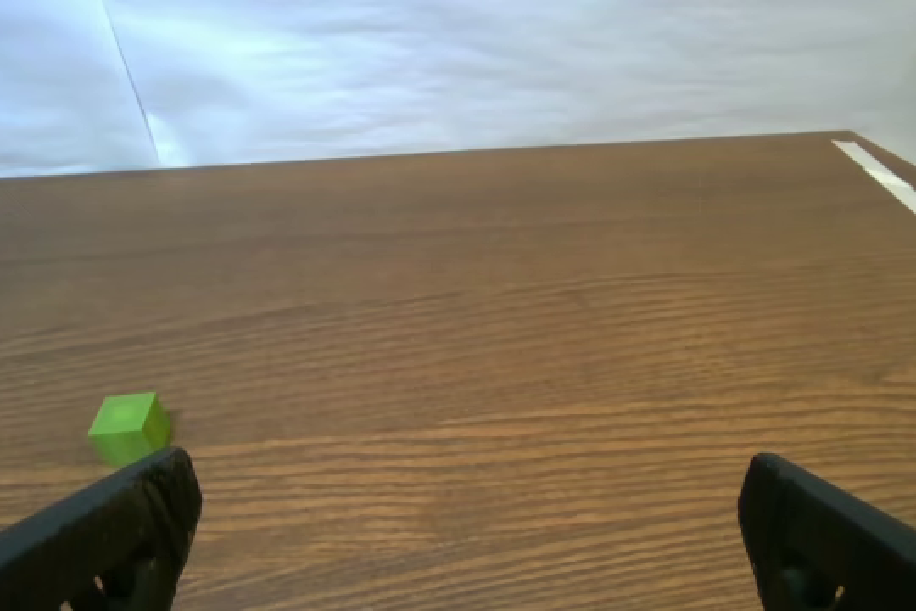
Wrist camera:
The side of the gripper that the green cube is on is the left.
The green cube lies ahead of the gripper tips, along the gripper axis, by 0.147 metres.
